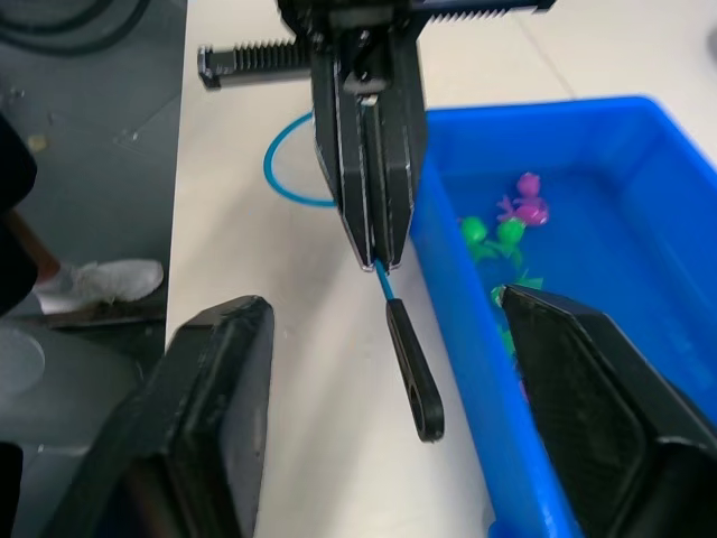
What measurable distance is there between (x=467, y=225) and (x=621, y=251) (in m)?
0.122

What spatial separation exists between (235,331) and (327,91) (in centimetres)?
9.1

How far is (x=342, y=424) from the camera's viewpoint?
26.0cm

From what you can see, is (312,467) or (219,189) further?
(219,189)

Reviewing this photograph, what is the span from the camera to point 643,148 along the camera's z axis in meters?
0.319

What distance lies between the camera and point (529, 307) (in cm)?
8.7

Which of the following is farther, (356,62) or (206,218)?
(206,218)

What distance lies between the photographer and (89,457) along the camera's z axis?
5.8cm

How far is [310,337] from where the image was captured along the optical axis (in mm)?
289

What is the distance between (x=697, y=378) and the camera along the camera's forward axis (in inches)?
10.76

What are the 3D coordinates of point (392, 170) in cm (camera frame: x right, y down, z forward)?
(1.0, -2.7, 12.9)

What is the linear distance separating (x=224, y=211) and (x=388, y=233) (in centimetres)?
24.2

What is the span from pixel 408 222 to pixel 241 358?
0.078 metres

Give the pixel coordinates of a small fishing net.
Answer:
(387, 287)

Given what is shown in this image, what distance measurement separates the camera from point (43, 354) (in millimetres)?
375

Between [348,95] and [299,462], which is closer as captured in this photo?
[348,95]

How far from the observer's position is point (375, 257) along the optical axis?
0.455ft

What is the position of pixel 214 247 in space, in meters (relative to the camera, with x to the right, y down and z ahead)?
(-0.106, -0.013, 0.324)
